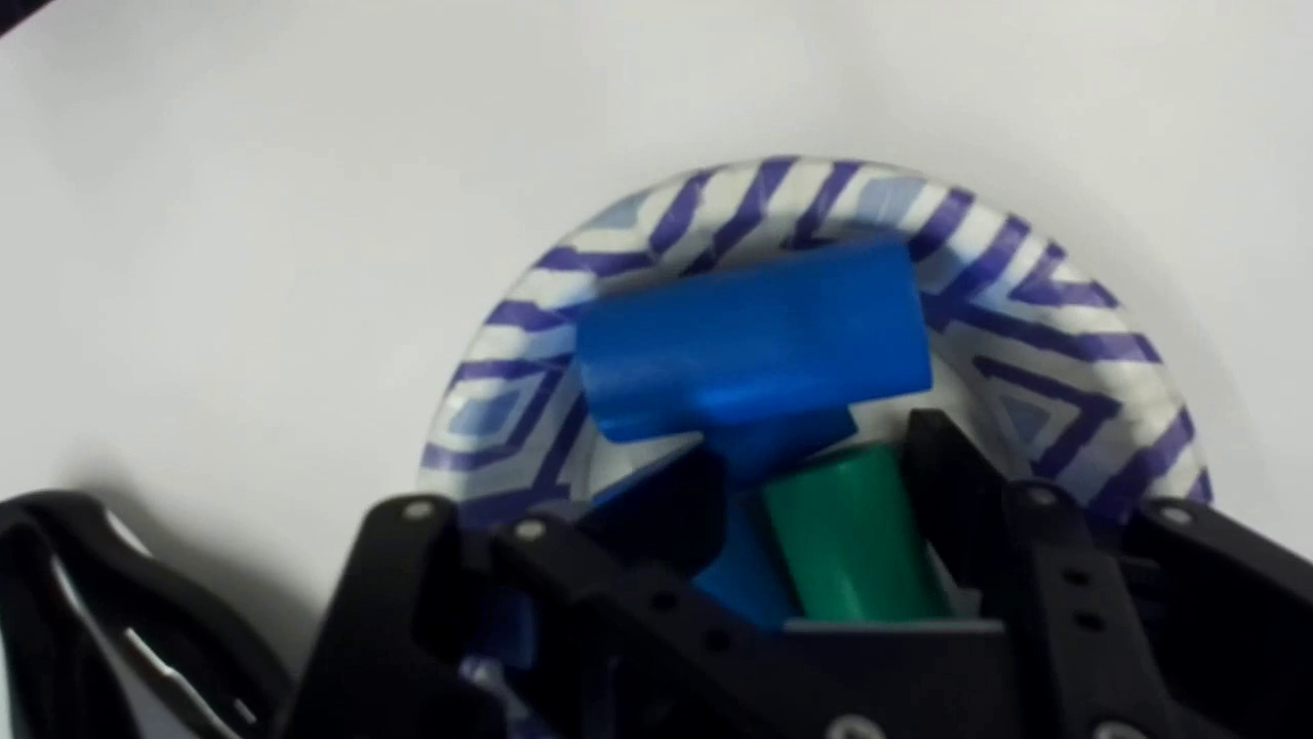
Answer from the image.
Which way should the wrist camera pan, left or right, to push the blue patterned dish located at x=1064, y=373 out of the image soonest?
Left.
With columns numbered from the right edge, is the column shift that would bring the blue patterned dish located at x=1064, y=373 to the centre negative or positive?
Positive.
